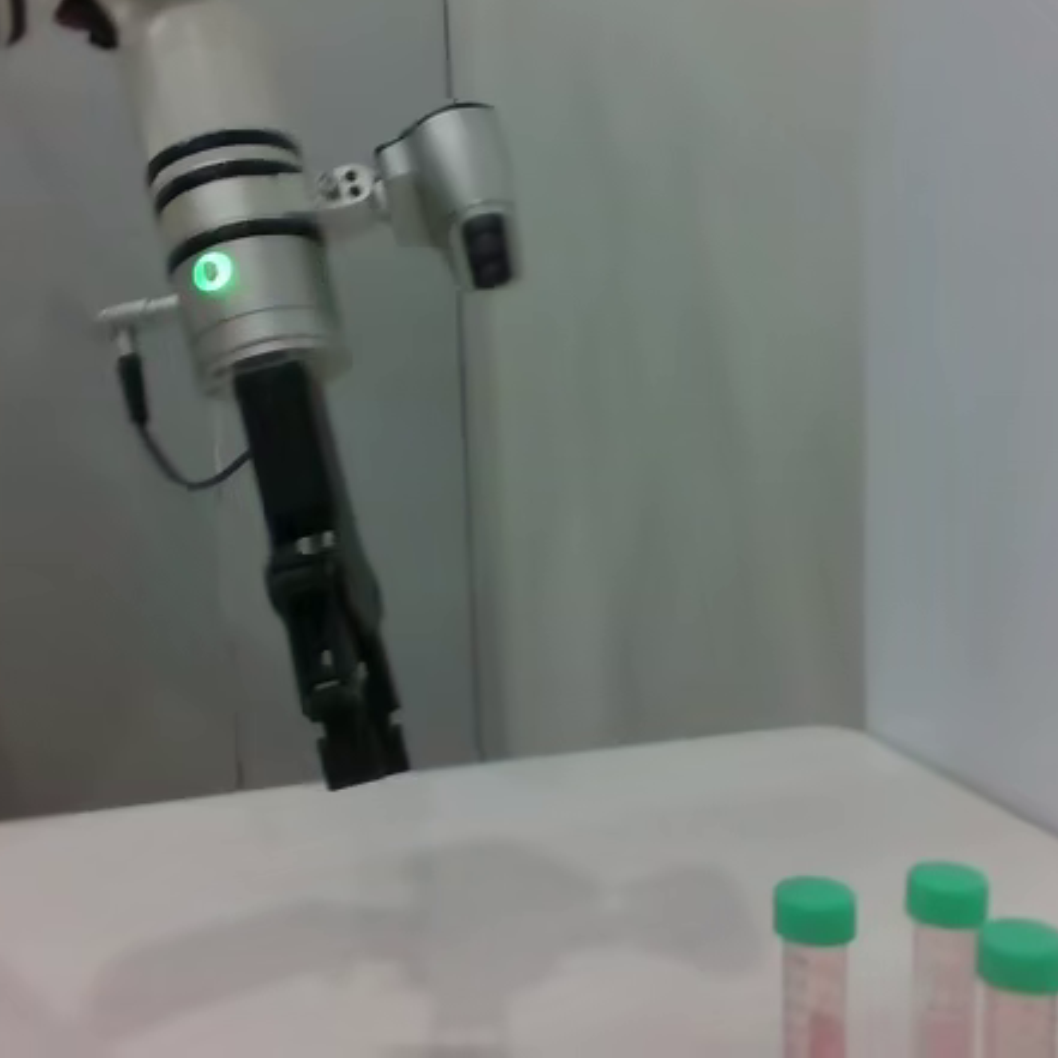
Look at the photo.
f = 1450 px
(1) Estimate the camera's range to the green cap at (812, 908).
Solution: Somewhere near 383 mm.
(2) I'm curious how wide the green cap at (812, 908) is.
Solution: About 21 mm.
